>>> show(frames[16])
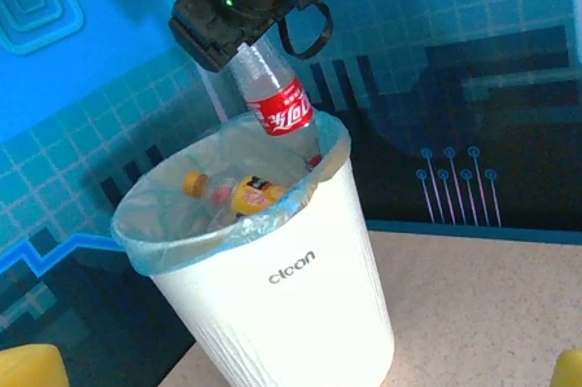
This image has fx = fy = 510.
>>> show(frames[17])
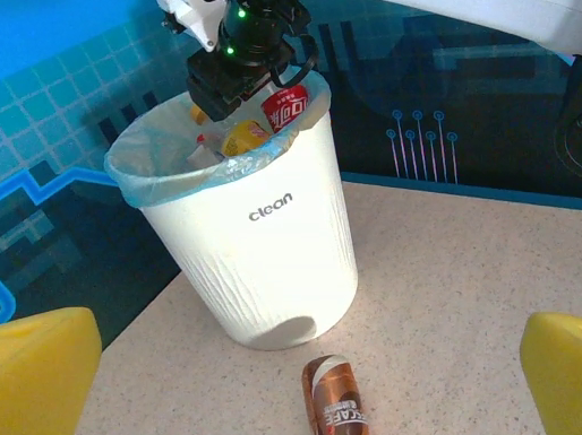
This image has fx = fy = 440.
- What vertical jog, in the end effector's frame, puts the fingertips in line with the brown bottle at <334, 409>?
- down: 13.1 inches
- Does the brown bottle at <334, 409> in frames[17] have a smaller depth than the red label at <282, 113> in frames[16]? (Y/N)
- Y
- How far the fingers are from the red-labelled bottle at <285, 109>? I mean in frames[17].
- 17.6 inches
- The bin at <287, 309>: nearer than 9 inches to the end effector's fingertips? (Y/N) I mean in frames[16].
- N
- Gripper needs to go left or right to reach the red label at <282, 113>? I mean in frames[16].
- left
